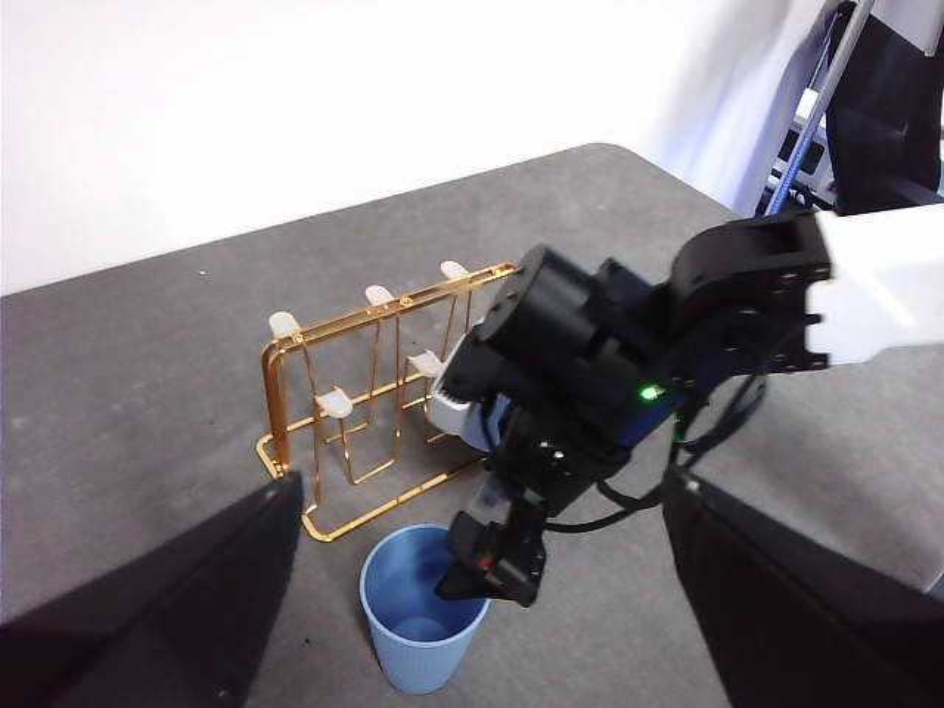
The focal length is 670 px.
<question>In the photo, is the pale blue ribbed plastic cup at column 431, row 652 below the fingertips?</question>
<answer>Yes.</answer>
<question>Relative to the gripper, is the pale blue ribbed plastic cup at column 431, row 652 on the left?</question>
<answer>yes</answer>
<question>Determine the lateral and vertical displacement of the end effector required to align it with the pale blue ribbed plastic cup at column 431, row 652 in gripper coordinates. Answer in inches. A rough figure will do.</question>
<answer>To center the pale blue ribbed plastic cup at column 431, row 652 on the tool axis, the gripper moves 1 inch left and 10 inches down.</answer>
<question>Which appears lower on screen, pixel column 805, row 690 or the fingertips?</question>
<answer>Pixel column 805, row 690 is lower in the camera image.</answer>
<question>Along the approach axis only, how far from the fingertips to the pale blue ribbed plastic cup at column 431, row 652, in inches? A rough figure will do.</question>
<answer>The pale blue ribbed plastic cup at column 431, row 652 is 8 inches ahead.</answer>
